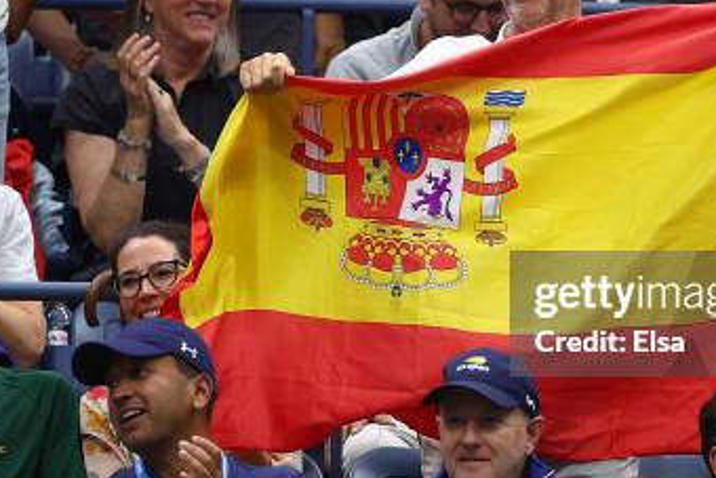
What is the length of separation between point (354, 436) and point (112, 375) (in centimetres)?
212

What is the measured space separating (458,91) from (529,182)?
13.1 inches

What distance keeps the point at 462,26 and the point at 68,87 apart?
4.71ft

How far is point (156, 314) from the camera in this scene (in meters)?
18.5

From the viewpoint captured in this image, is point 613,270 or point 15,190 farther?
point 15,190

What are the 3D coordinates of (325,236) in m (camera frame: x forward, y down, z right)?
(18.17, -0.01, -0.09)

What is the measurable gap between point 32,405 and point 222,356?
0.53 metres

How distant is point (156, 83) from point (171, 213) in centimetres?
58

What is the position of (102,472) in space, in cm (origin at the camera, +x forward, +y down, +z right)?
(1851, 65, -71)

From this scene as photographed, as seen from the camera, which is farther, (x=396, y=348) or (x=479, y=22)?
(x=479, y=22)

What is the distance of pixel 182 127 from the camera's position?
20376 millimetres

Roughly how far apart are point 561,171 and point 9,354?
2140 mm

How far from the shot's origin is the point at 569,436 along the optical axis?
58.1 ft

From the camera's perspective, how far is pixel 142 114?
2047 cm

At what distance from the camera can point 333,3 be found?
22119 mm

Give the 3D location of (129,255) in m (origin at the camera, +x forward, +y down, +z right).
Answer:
(18.82, 0.05, -0.65)

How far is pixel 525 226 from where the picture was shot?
1806 centimetres

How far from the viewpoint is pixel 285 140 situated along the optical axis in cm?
1828

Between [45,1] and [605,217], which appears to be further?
[45,1]

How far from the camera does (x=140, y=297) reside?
1871cm

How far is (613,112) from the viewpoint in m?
18.2
